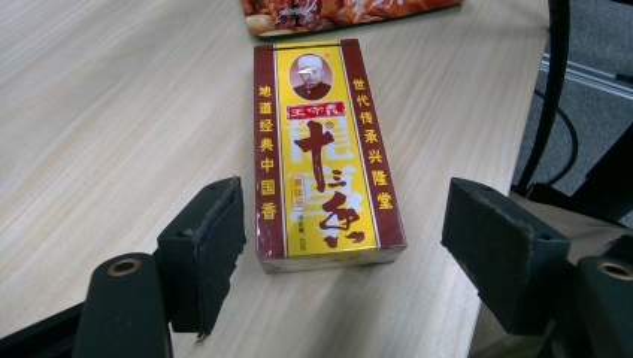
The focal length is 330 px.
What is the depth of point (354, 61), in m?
0.17
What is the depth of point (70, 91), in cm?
19.2
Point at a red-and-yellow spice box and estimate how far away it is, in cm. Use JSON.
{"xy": [324, 149], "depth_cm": 14.4}
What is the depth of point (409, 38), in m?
0.21
